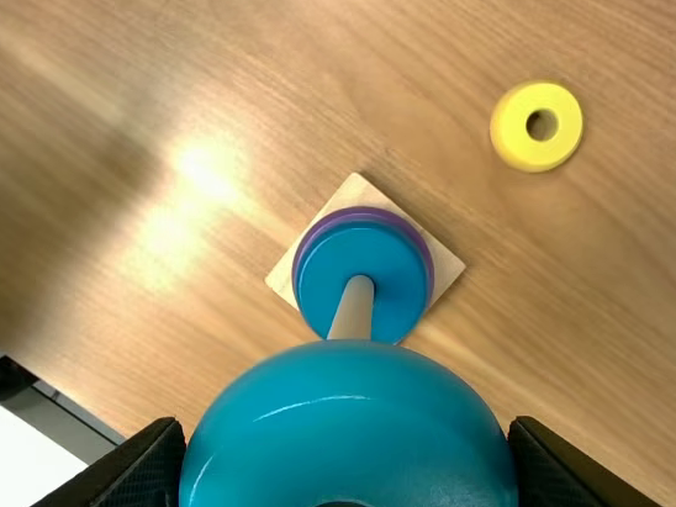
1. I want to know how far the point at (317, 378) is from the camera. I need it in meters. A rough figure will do.
0.08 meters.
2. I want to know how far the point at (394, 300) is from the camera. I need it in meters. A rough figure will do.
0.24 meters.
3. I want to know how far the point at (295, 105) is from the camera. I need it in meters. A rough figure will do.
0.29 meters.
4. I want to know how far the point at (675, 84) is from the camera. I need it in meters. A rough figure will do.
0.27 meters.
5. I want to know how far the point at (253, 296) is from the camera. I need it in meters. A rough figure will do.
0.30 meters.
6. I want to know how far the point at (424, 254) is from the camera. I need it in meters. A rough figure will do.
0.24 meters.
7. How much distance separates the camera from the point at (25, 14) in meters? A rough figure will do.
0.29 meters.
8. Estimate, in the real 3D scene, the distance from the point at (253, 296) to the point at (394, 300). I need it in meters. A rough figure will do.
0.10 meters.
